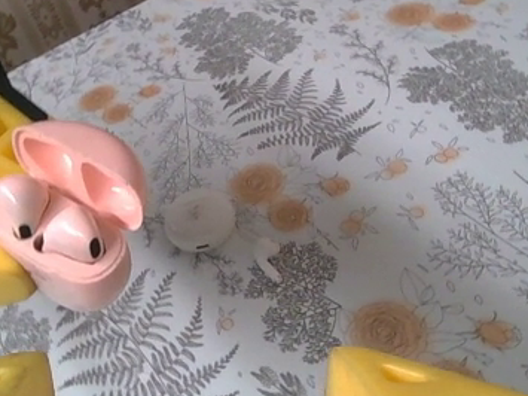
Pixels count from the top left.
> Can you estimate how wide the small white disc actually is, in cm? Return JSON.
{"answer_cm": 4.9}
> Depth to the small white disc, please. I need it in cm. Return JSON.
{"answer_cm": 39.0}
